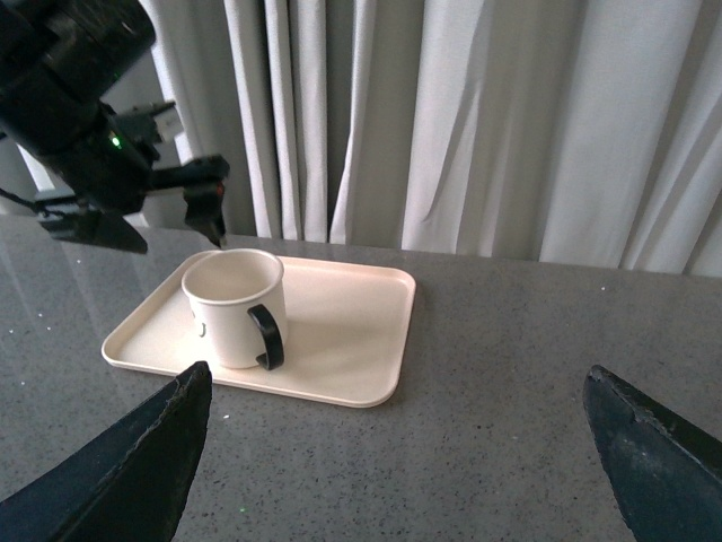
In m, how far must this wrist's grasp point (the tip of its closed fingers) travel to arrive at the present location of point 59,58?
0.26

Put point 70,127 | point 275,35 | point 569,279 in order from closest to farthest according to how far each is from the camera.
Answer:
point 70,127 < point 275,35 < point 569,279

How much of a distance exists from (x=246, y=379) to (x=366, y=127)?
0.34m

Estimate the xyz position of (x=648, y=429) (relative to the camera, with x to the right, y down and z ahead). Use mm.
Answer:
(51, 27, 79)

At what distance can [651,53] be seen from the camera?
0.44 m

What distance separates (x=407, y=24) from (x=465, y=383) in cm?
39.0

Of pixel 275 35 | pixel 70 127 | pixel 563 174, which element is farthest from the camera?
pixel 563 174

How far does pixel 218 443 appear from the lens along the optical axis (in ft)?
1.22

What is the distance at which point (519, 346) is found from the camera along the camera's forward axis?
475 mm

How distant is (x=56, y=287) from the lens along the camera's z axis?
575mm

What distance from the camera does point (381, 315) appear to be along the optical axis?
51.7 cm

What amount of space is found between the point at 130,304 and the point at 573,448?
50.0cm

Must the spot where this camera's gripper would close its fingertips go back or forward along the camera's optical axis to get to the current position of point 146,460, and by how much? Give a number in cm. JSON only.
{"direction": "back", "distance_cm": 2.7}

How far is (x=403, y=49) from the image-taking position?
511 mm

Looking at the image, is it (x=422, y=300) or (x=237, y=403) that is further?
(x=422, y=300)

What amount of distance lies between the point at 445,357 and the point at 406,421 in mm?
94

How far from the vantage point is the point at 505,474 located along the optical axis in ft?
1.14

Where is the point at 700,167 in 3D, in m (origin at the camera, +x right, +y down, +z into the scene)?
(0.374, -0.120, 0.491)

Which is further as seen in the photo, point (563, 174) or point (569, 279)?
point (569, 279)

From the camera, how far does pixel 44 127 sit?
0.830ft

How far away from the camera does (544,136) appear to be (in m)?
0.55

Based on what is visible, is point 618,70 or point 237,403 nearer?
point 237,403

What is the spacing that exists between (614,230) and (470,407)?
1.046 feet

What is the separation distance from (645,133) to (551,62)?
129mm

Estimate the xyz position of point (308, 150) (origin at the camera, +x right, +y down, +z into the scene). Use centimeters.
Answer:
(-6.9, -16.4, 58.7)

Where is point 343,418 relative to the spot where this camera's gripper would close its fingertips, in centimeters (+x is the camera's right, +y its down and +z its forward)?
(-2.4, 10.2, 29.3)

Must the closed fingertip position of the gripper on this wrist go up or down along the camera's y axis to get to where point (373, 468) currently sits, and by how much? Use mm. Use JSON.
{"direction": "down", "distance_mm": 128}
